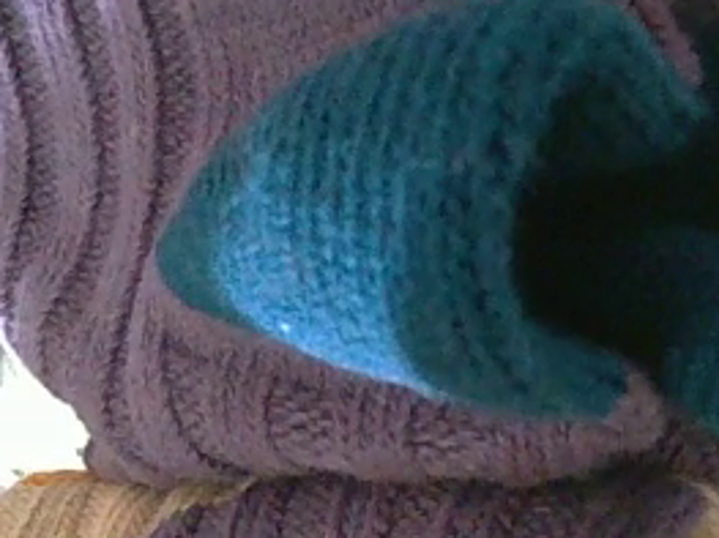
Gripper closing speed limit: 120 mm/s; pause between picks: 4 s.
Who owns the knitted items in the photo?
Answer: Can't tell from the photo.
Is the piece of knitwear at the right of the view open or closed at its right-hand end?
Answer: It is open, with a dark hollow showing inside.
Compute the norm of the vector from the purple sock at (299, 15) to the surface at (28, 157).
Answer: ~4.1 centimetres.
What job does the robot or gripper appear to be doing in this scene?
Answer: It seems to be handling or sorting a pile of knitted items.
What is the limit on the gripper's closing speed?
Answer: 120 mm/s
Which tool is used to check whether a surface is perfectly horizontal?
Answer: A spirit level
